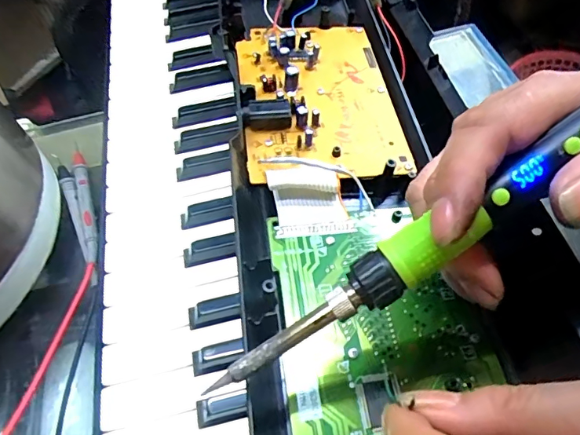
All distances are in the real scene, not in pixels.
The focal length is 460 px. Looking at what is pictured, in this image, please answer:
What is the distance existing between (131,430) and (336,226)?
0.890ft

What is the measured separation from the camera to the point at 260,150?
0.297 m

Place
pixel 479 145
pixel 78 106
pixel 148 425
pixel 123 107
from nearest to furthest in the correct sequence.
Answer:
pixel 479 145 < pixel 148 425 < pixel 123 107 < pixel 78 106

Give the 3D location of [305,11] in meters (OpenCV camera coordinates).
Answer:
(0.014, -0.172, 0.388)

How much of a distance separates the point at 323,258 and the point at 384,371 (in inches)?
2.65

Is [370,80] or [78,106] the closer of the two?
[370,80]

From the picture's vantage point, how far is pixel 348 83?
1.125 feet

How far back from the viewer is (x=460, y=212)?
156mm

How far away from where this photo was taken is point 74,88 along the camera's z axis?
1.075m

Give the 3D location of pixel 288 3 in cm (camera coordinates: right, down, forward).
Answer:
(-0.1, -17.2, 37.3)

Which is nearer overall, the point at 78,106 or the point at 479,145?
the point at 479,145

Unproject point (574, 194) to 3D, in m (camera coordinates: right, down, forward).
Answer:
(0.095, -0.008, 0.150)

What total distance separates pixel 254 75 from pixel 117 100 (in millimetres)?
352

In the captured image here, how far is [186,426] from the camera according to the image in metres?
0.394

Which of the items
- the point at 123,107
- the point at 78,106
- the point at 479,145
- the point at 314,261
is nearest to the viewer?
the point at 479,145

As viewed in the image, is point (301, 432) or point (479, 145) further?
point (301, 432)

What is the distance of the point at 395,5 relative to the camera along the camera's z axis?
40.0 centimetres

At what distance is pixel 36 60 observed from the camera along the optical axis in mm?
1053

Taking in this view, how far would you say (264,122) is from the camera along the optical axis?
304 millimetres

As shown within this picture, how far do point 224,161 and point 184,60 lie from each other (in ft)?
0.411

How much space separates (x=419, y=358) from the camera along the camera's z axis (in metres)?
0.225

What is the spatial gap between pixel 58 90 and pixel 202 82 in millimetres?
835

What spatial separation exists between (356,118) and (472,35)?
23.7 centimetres
